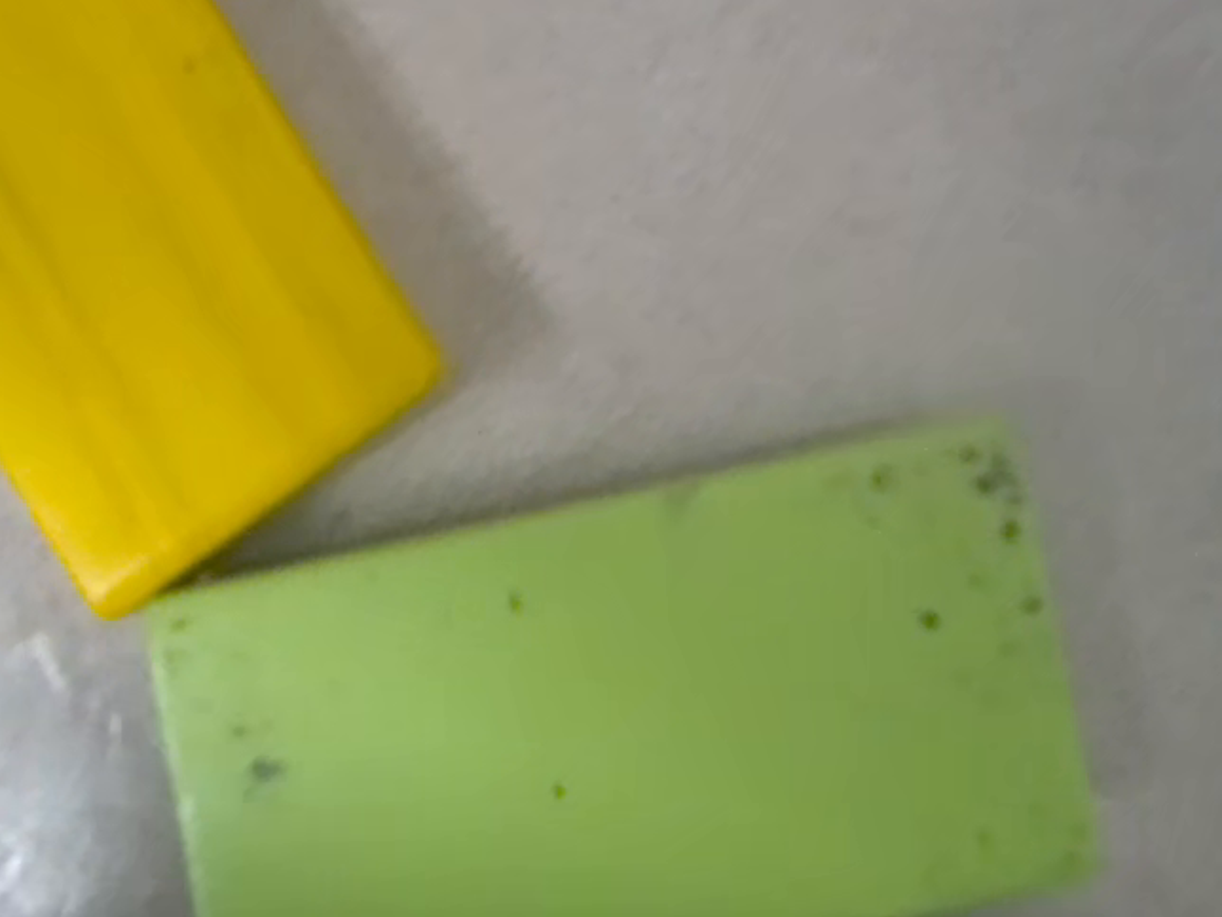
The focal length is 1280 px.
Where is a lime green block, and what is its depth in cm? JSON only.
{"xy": [604, 743], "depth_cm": 8.8}
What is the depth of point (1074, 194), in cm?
10.1
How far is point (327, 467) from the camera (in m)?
0.09
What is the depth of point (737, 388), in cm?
10.1
